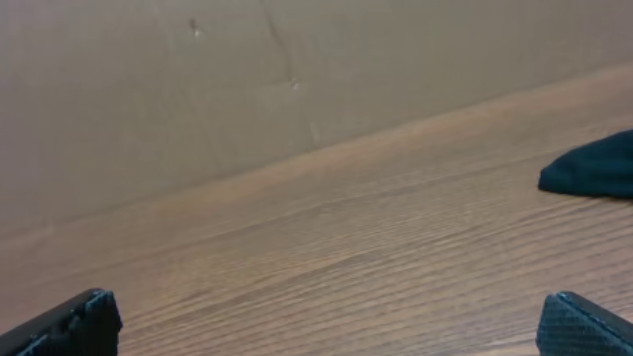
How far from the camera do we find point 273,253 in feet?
1.53

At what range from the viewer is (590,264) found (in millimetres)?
316

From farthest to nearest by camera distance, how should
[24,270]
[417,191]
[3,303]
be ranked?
1. [24,270]
2. [3,303]
3. [417,191]

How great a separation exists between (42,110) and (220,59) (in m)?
0.28

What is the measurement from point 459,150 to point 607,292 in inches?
9.74

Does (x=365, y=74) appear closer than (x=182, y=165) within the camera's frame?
Yes

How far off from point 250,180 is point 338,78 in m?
0.19

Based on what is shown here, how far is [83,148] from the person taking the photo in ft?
2.23

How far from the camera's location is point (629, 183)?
348 millimetres

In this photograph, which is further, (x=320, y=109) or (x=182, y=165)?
(x=182, y=165)

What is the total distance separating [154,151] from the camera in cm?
67.4

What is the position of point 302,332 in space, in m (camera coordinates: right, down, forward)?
(-0.010, 0.119, 0.358)

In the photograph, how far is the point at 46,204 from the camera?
0.73 meters

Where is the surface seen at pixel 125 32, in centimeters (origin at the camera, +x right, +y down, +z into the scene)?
(-25.5, -19.4, 59.8)

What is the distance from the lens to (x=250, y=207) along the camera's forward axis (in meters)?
0.57

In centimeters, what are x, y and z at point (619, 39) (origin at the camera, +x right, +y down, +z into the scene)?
(38.9, -17.7, 55.6)

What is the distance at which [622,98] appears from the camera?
1.599 ft

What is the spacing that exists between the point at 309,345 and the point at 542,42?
1.558 feet

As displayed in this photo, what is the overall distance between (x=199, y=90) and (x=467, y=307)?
18.03 inches

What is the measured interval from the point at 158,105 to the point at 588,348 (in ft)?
2.09

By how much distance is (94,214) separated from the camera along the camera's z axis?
73.0 centimetres

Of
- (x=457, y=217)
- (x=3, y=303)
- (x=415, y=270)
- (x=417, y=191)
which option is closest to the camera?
(x=415, y=270)

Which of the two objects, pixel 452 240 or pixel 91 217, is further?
pixel 91 217
